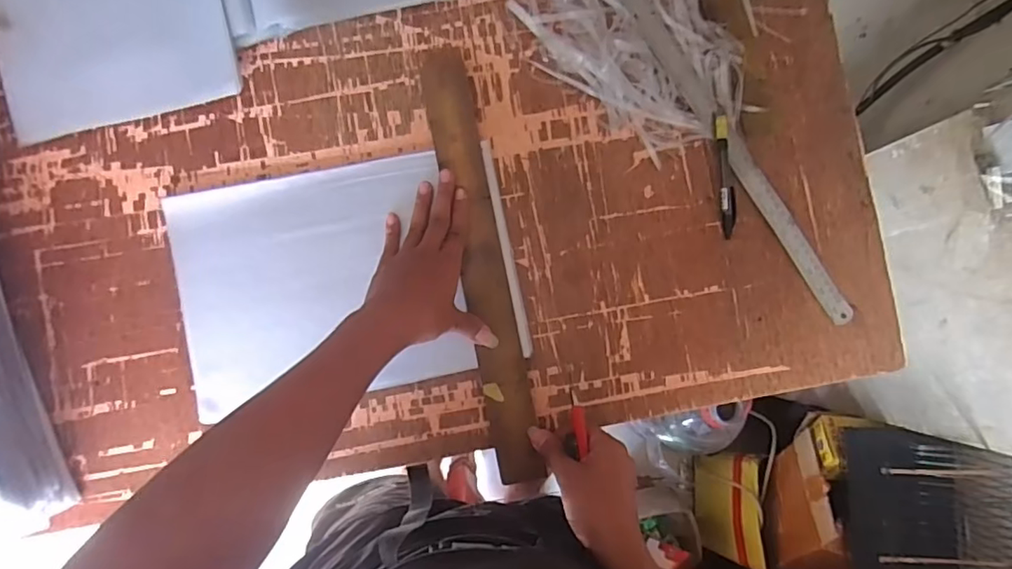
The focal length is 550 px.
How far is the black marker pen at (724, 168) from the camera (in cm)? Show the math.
Edges: (720, 113), (730, 238)
Real size parallel to the image plane ≈ 13.3 cm
Size in pixels = sqrt((730 - 720)^2 + (238 - 113)^2) = 125 px
Distance from the camera = focal length * real size / size in pixels = 550 * 13.3 / 125 = 58.5 cm
